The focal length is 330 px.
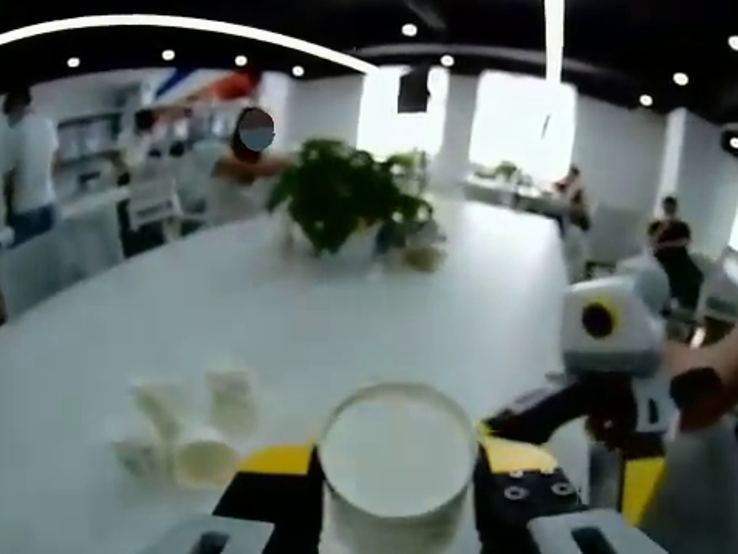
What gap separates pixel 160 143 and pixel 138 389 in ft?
16.150

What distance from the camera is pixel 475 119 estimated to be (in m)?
4.680

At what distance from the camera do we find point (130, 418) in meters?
0.243

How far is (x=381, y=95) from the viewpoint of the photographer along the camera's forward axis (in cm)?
515.7

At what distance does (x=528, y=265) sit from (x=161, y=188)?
2736 millimetres

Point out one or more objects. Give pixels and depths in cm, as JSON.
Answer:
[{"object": "held paper cup", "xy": [399, 465], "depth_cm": 8.7}, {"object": "leafy potted plant", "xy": [341, 194], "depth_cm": 67.4}]

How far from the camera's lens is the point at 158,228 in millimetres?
2385

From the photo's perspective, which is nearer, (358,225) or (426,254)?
(358,225)

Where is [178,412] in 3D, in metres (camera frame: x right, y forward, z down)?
(-0.214, 0.299, 0.144)

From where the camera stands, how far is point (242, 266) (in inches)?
31.71

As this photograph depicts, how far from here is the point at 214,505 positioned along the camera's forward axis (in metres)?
0.247

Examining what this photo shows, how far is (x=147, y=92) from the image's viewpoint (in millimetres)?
3496

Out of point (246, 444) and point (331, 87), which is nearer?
point (246, 444)

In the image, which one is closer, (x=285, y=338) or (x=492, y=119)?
(x=285, y=338)

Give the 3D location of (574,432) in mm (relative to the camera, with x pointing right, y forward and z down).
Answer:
(279, 347, 207)

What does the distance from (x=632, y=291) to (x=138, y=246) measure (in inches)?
119.19

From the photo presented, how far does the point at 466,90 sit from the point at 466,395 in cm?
543.9

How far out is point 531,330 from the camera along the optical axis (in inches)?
23.30
